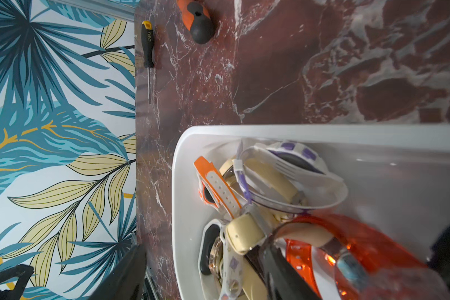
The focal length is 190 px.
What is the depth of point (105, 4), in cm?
55.8
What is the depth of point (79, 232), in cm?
64.1
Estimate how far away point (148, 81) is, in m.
0.43
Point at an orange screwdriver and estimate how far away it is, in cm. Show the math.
Position in the image: (196, 16)
Endpoints: (181, 17), (203, 6)
Apparent span = sqrt((203 - 181)**2 + (17 - 6)**2) = 25 px
Actual span ~ 2.8 cm
Distance = focal length * actual span / apparent span = 190 * 2.8 / 25 = 21.3 cm
